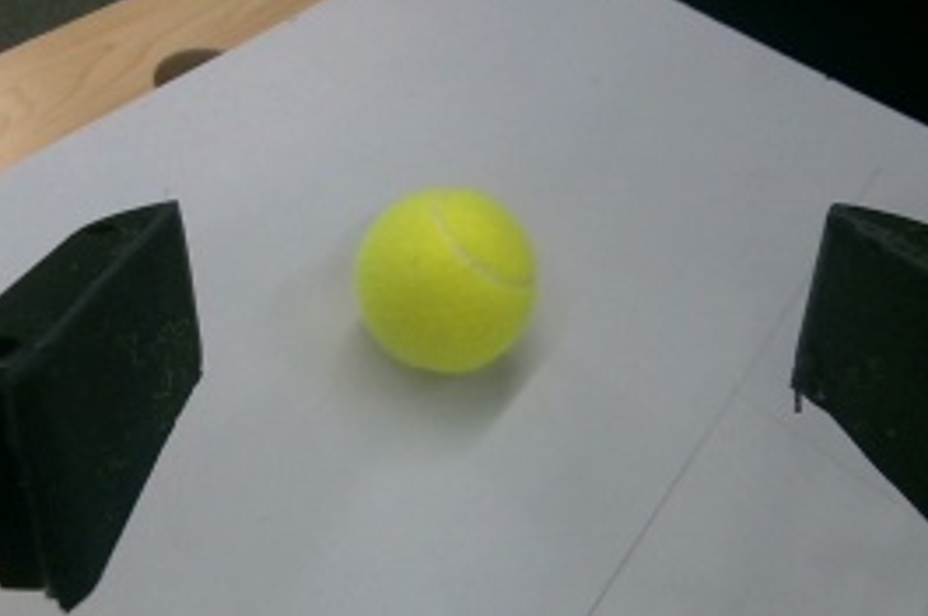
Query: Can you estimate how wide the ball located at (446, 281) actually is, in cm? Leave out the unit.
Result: 6.3
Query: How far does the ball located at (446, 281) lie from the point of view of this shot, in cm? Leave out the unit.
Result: 25.0
